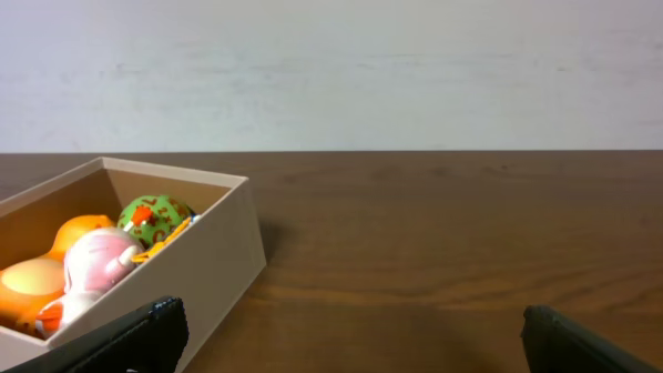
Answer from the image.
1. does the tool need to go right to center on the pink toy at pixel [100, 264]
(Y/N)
N
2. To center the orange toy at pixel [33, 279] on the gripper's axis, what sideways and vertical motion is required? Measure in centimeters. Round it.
left 25 cm / down 10 cm
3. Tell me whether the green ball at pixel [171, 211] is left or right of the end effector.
left
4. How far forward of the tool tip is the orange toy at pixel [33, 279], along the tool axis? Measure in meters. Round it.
0.15 m
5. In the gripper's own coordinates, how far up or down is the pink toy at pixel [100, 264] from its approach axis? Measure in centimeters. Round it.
down 8 cm
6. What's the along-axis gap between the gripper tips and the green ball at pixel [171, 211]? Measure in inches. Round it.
9 in
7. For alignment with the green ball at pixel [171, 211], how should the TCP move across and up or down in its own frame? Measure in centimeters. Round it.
left 17 cm / down 8 cm
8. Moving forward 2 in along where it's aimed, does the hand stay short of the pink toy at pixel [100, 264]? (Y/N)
Y
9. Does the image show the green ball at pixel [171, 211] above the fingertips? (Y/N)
Y
